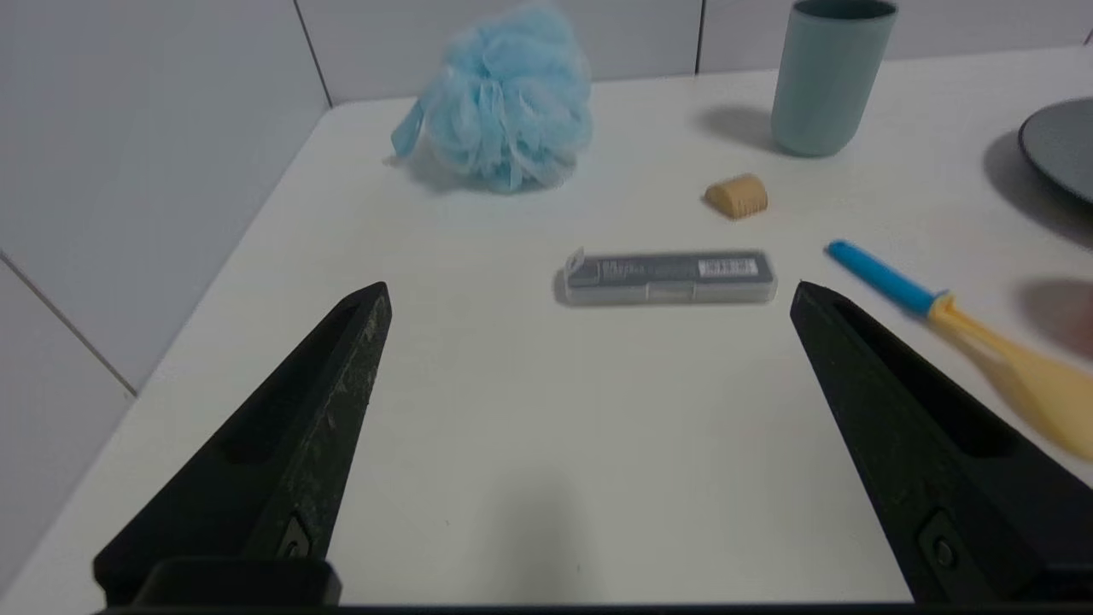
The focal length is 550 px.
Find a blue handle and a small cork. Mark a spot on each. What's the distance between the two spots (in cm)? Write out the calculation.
Blue handle: pixel (871, 270), depth ≈ 32.7 cm
Small cork: pixel (734, 195), depth ≈ 38.3 cm
Difference in the image plane ≈ 8.3 cm
Depth difference = 38.3 - 32.7 = 5.6 cm
Total distance = √(difference in the image plane² + depth difference²) = √(8.3² + 5.6²) = 10.0 cm
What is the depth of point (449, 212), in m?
0.424
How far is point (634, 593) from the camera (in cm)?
21.8
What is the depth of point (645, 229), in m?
0.389
